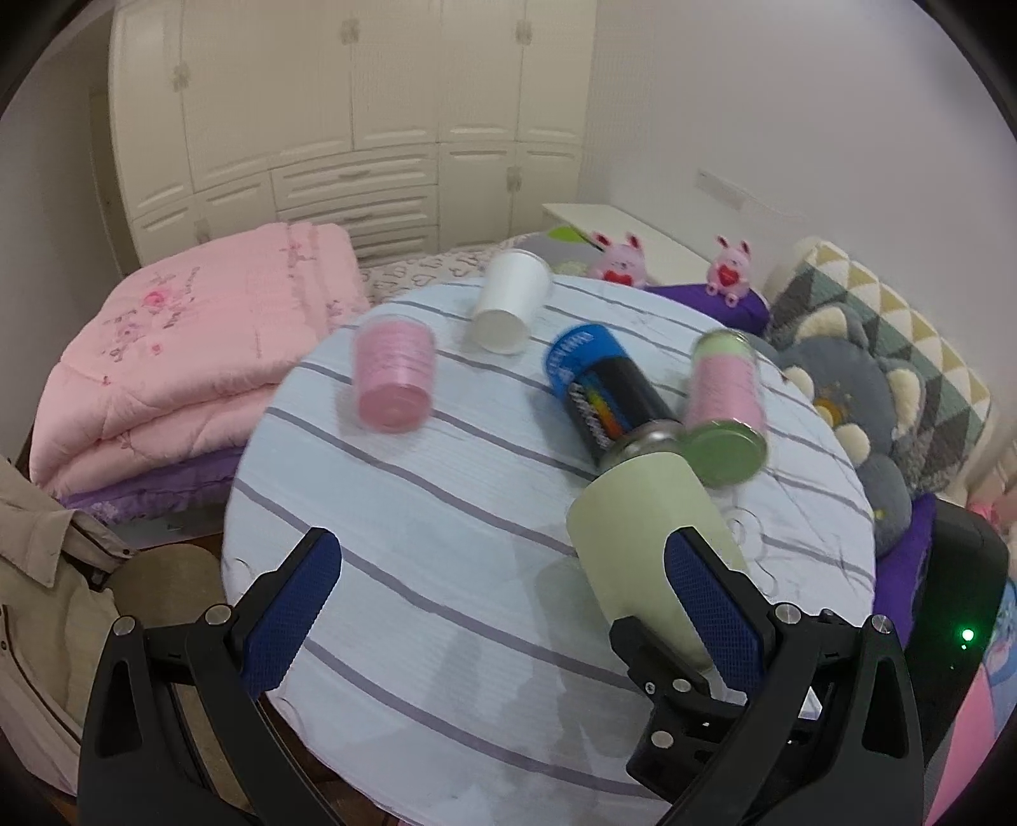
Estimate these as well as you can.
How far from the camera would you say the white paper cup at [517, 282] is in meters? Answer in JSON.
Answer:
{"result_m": 0.336}
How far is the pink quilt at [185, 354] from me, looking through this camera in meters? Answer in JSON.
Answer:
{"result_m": 0.578}
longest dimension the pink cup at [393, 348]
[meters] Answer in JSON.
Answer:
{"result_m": 0.085}
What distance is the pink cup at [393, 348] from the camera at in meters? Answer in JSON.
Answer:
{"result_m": 0.263}
